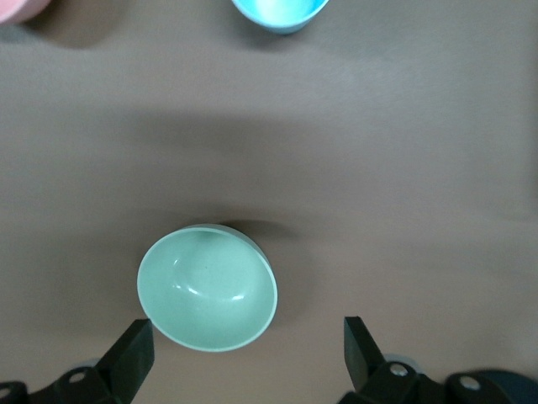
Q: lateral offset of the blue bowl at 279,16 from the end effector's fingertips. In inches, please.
Right 0.8 inches.

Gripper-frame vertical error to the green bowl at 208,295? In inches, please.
Down 2.6 inches.

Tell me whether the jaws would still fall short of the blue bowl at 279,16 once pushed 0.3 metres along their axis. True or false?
False.

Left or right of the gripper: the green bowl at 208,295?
Left.

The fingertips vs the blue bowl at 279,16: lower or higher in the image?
Lower.

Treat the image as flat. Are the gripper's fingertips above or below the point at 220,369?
Above.

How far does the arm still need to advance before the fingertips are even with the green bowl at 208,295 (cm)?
19.6 centimetres.

